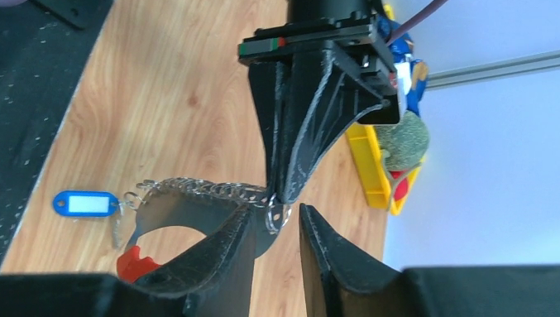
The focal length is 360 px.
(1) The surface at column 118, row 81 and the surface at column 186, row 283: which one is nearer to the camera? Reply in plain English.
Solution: The surface at column 186, row 283 is nearer.
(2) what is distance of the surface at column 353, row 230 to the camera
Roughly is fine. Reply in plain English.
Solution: Looks like 70cm.
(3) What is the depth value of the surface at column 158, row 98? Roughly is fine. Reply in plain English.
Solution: Somewhere near 37cm.
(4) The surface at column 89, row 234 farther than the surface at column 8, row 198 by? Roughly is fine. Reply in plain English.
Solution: 5cm more distance.
